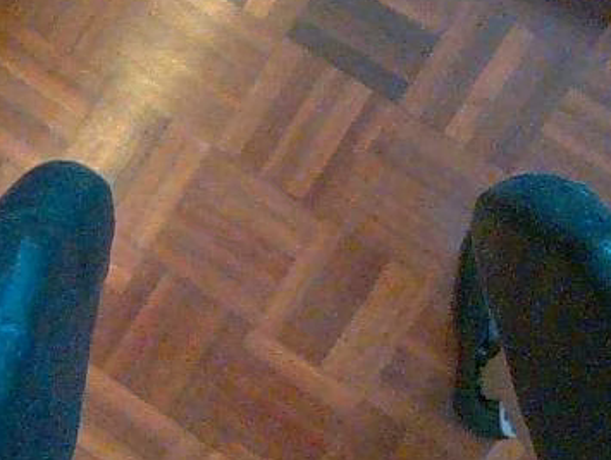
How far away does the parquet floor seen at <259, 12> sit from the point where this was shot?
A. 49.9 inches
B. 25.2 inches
B
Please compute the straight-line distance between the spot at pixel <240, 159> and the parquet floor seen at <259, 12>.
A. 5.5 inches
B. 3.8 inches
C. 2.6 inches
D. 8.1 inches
A
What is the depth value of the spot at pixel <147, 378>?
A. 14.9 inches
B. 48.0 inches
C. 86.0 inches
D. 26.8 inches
D
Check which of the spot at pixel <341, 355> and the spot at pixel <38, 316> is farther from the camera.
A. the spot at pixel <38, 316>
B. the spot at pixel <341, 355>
B
